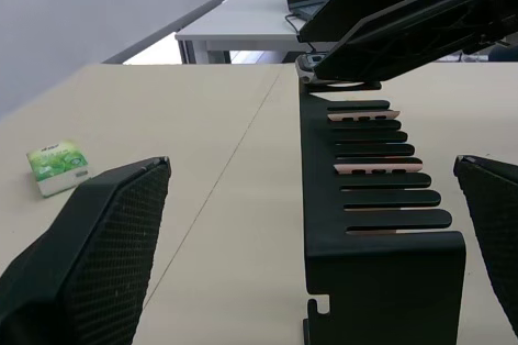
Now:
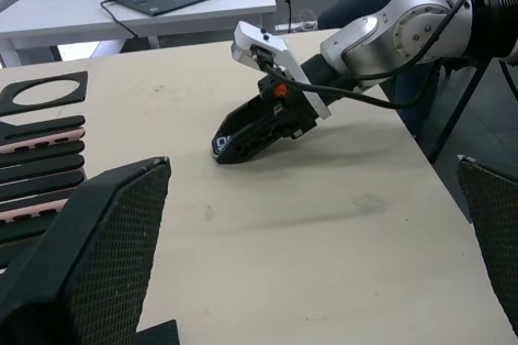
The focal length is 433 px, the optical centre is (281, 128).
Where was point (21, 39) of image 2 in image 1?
[213, 42]
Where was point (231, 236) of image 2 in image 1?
hidden
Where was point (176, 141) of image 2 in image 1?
hidden
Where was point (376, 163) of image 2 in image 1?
out of view
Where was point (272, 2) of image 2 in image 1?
hidden
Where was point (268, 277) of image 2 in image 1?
hidden
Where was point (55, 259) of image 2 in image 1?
on the gripper
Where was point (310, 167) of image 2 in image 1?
hidden
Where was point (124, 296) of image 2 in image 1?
on the gripper
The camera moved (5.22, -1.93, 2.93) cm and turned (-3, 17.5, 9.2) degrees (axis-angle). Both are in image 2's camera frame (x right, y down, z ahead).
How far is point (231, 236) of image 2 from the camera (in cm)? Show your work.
Same point in image 1: hidden, so can't triangulate
Estimated depth ~ 34.2 cm
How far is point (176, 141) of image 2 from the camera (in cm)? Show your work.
Same point in image 1: hidden, so can't triangulate
Estimated depth ~ 46.0 cm
